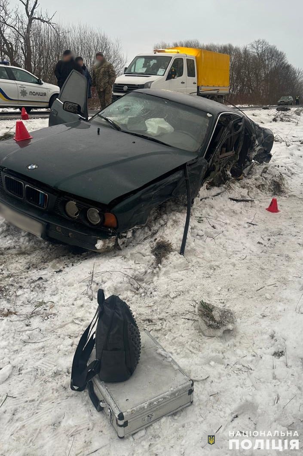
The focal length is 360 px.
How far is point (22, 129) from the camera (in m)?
4.068
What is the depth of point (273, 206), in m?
5.066
